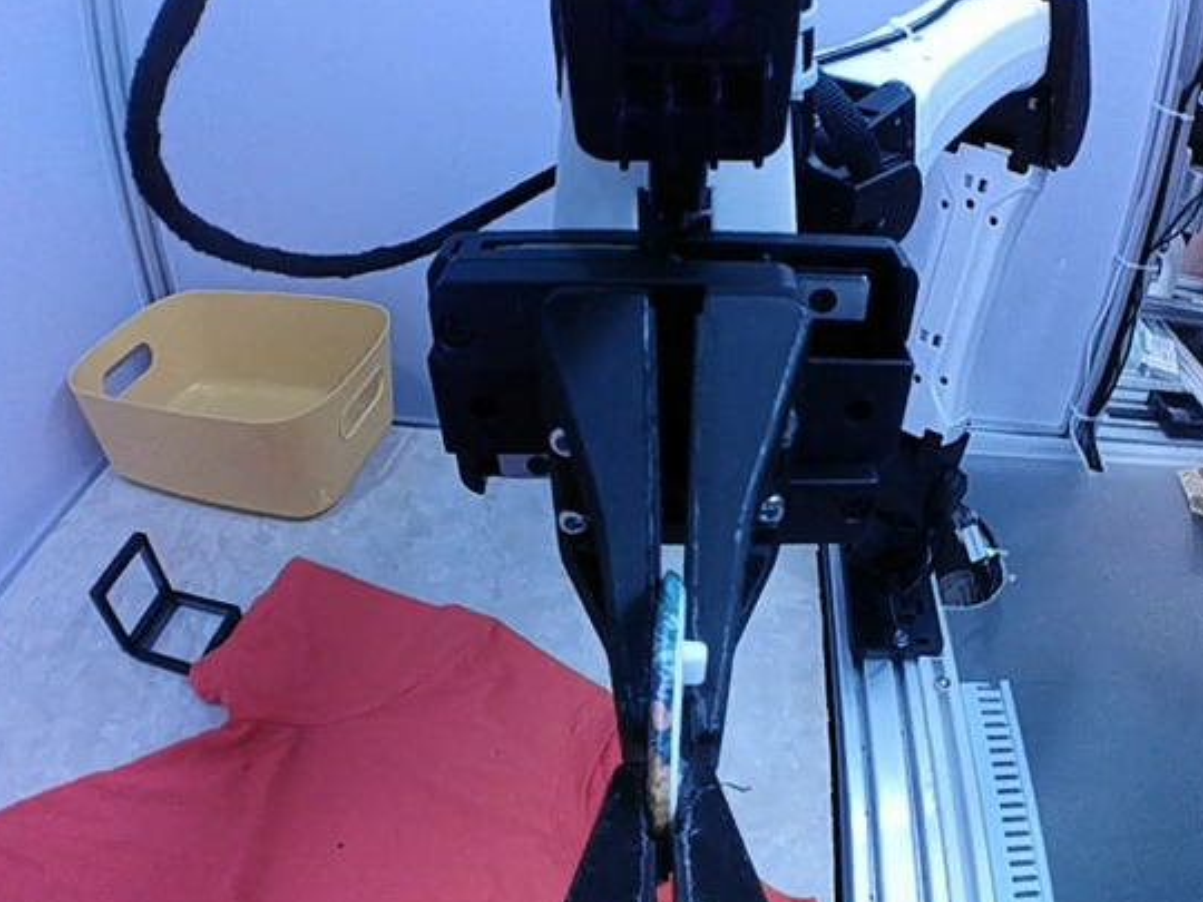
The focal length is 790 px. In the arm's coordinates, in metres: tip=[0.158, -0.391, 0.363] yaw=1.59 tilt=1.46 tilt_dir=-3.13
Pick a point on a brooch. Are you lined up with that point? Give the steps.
Brooch: pixel (667, 702)
Where the gripper would land if it went straight down: (659, 791)
Gap right in the image ≈ 0.001 m
Gap up in the image ≈ 0.002 m
Image right, in the arm's axes = (cos(yaw), sin(yaw)) = (cos(1.59), sin(1.59)) = (-0.019, 1.000)
Image up, in the arm's axes = (-sin(yaw), cos(yaw)) = (-1.000, -0.019)
Move = gap right · image right + gap up · image up = 0.001 · (-0.019, 1.000) + 0.002 · (-1.000, -0.019) = (-0.002, 0.001) m
Target = tip + move = (0.158, -0.391) + (-0.002, 0.001) = (0.156, -0.390) m
Distance to move = √((-0.002)² + 0.001²) = 0.002 m
Lined up (within 0.02 m)? 0.002 < 0.02, so yes
